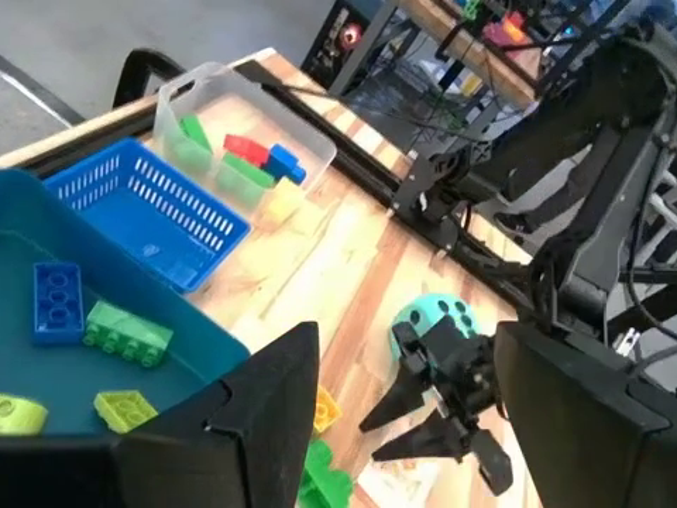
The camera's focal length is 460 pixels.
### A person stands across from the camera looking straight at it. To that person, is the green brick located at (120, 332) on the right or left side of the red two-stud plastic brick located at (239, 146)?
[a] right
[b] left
a

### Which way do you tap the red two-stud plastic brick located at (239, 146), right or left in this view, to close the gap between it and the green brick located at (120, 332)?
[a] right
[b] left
b

